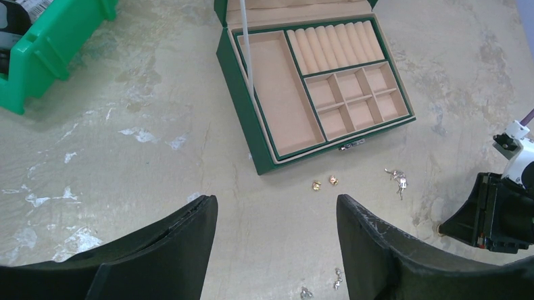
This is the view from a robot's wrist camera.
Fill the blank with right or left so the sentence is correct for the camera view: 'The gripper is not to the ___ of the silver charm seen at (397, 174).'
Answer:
right
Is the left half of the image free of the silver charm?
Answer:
yes
